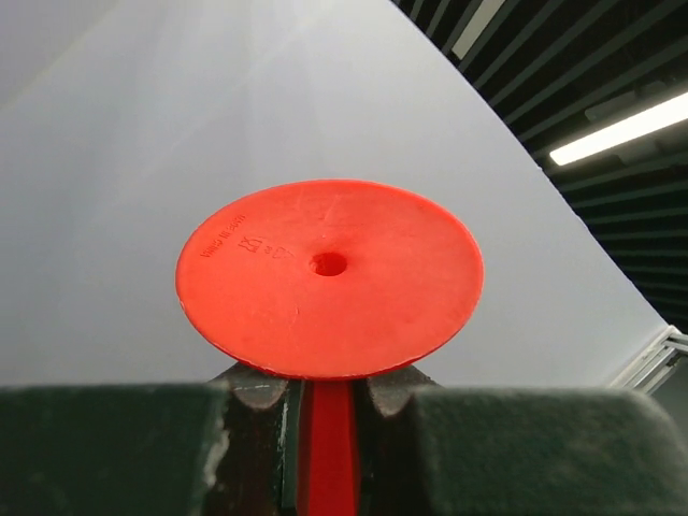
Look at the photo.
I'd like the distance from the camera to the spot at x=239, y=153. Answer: 65.4 cm, roughly.
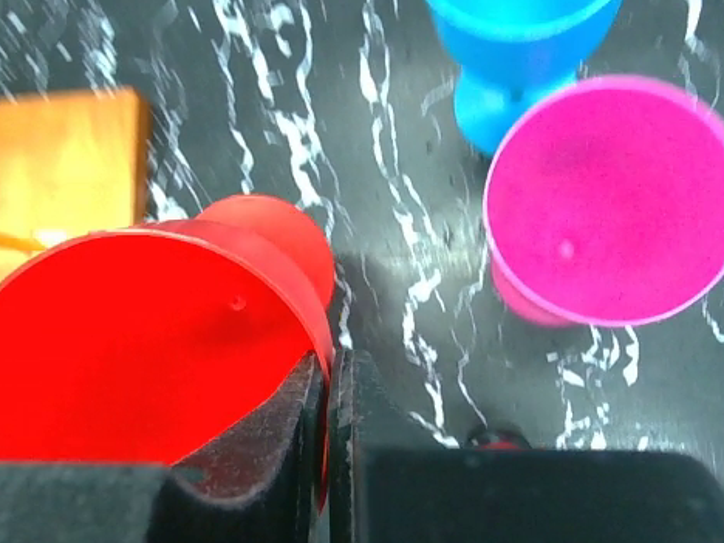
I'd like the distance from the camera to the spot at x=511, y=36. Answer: 21.5 cm, roughly.
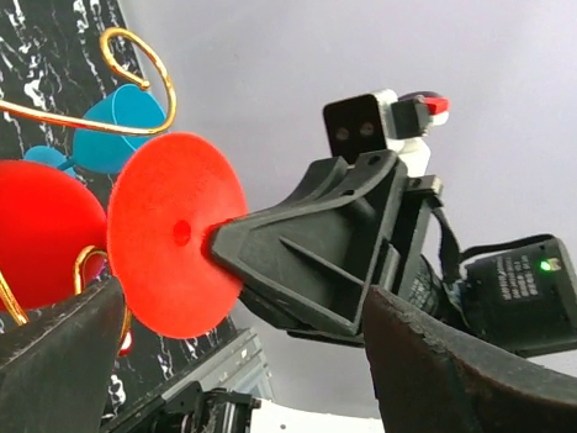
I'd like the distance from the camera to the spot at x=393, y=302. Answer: 12.5 cm, roughly.
